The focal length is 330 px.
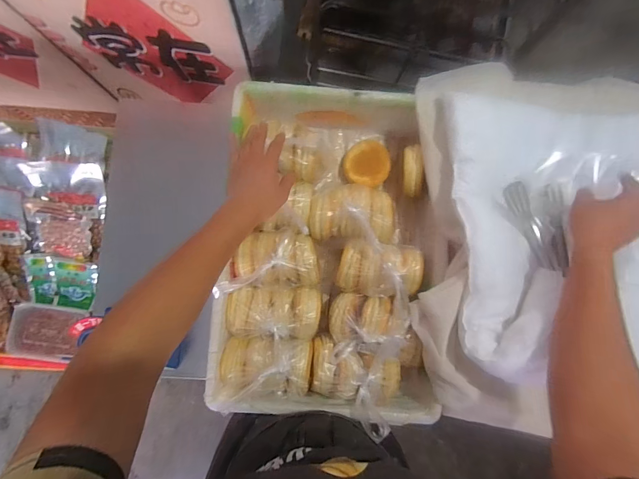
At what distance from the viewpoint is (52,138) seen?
29.61 inches

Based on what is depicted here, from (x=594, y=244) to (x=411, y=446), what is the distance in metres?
1.385

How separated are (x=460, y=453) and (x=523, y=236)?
133.8cm

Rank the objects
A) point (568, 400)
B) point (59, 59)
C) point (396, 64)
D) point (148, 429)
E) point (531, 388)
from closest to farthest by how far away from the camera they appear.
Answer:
point (568, 400)
point (531, 388)
point (59, 59)
point (396, 64)
point (148, 429)

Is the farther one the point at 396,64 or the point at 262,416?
the point at 396,64

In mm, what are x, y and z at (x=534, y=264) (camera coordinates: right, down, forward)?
(361, 43, 555)

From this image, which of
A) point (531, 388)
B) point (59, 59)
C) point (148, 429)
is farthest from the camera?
point (148, 429)

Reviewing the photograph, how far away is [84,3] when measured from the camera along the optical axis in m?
0.672

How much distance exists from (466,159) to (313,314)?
0.385m

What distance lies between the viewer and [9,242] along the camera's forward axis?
2.544 feet

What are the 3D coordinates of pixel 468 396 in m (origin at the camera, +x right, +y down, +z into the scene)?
(0.236, 0.249, 0.521)

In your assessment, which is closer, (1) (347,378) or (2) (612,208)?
(2) (612,208)

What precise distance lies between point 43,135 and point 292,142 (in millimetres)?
603

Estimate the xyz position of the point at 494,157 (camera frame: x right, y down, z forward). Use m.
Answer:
(0.310, -0.145, 0.585)

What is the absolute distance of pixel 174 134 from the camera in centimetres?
122.6

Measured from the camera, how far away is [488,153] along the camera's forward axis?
582mm

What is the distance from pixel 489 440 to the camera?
157.1 centimetres

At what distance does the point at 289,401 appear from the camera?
0.583 m

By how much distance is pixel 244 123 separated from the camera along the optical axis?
2.129 ft

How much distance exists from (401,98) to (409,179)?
0.153 metres

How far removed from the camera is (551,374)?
425mm

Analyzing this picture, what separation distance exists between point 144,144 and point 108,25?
0.528 m

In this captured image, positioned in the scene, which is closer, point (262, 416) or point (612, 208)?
point (612, 208)
